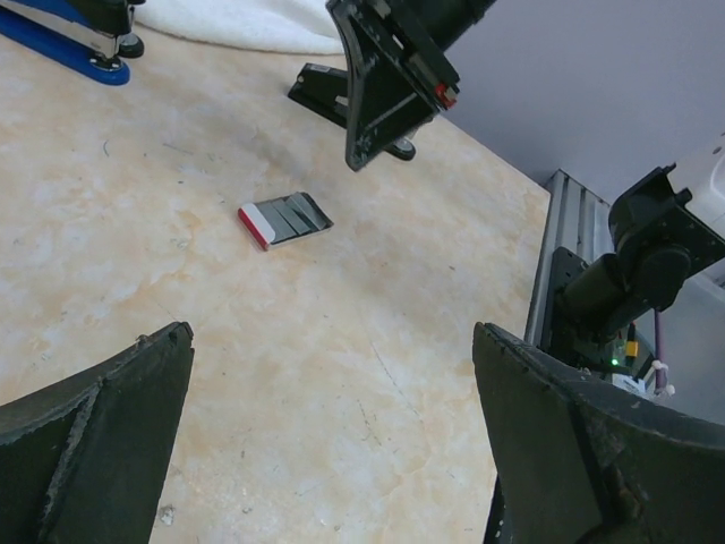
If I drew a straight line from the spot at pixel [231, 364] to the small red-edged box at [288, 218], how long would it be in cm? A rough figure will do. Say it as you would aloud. fourteen centimetres
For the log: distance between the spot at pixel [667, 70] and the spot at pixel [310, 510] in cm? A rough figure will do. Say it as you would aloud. sixty-seven centimetres
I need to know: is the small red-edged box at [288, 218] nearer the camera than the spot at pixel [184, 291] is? no
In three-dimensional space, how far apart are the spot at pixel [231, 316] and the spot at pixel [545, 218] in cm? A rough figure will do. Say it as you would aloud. forty-five centimetres
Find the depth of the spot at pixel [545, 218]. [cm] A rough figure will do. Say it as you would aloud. sixty-two centimetres
